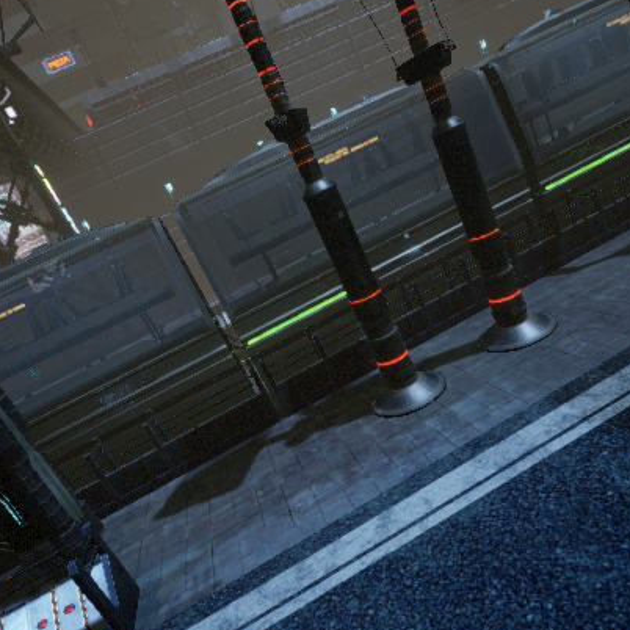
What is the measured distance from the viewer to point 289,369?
11866mm

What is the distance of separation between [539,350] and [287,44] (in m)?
32.2

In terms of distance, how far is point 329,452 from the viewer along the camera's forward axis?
829cm

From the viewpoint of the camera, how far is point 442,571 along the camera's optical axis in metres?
4.99

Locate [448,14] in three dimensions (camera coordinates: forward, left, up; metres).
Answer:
(35.88, -9.34, 20.49)

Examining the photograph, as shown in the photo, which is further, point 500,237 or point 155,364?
point 155,364

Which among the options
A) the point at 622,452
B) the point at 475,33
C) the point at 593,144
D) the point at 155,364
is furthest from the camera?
the point at 475,33

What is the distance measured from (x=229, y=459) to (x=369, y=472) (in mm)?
3559

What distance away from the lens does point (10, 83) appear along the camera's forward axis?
69.4ft

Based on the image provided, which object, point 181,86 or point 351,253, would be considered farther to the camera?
point 181,86

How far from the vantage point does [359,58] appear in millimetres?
35030

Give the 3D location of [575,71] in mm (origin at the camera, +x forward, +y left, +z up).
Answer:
(13162, -6769, 6229)

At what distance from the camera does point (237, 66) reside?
111ft

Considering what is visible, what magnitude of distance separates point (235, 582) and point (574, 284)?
8500 millimetres

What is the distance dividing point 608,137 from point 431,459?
34.8 ft

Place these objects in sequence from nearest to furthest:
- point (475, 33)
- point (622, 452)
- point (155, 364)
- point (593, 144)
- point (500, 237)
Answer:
point (622, 452) < point (500, 237) < point (155, 364) < point (593, 144) < point (475, 33)

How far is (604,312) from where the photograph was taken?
27.9 feet

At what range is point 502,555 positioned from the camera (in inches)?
190

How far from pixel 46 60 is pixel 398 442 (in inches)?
1696

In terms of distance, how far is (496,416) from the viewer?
7.12m

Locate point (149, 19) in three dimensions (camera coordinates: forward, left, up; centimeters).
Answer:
(4459, 1363, 2435)

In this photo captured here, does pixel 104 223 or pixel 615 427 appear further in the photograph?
pixel 104 223

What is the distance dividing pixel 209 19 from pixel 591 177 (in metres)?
40.8
